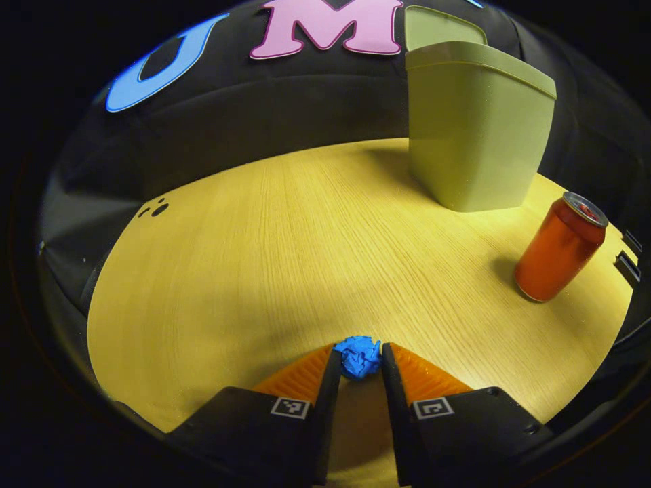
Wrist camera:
camera distance: the spot at (289,110) less than the spot at (493,178)?
A. No
B. Yes
A
Identify whichever of the spot at (454,352) and the spot at (230,123) lies farther from the camera.
A. the spot at (230,123)
B. the spot at (454,352)
A
How far apart, point to point, are the spot at (493,178) and the spot at (454,352)?
A. 238mm
B. 126mm
A
Tell me how far into the scene the spot at (401,135) sits, measured from the camera.
A. 195mm
B. 500mm
C. 312mm
B
how far away is the spot at (333,109) from the camera in this shot
A. 102mm
B. 212mm
C. 439mm
D. 910mm
C
the depth at the spot at (307,286)?
A. 804mm
B. 202mm
C. 1603mm
D. 403mm
B
distance from the spot at (289,110) to the spot at (307,286)?
A. 234mm
B. 121mm
C. 451mm
C
